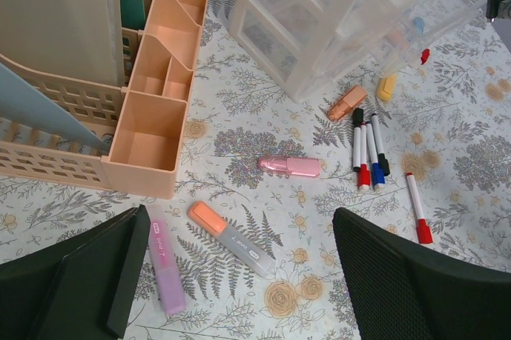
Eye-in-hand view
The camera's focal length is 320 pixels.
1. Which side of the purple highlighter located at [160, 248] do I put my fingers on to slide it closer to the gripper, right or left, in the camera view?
left
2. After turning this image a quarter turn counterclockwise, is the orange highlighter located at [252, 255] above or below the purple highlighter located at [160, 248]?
above
